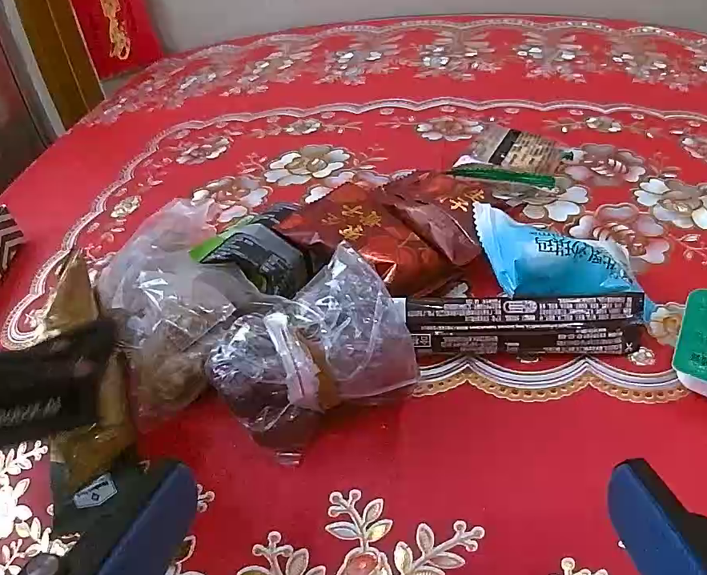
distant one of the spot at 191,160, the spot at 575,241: spot at 191,160
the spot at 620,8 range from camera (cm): 52.1
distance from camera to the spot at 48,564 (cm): 6.5
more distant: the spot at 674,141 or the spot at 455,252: spot at 674,141
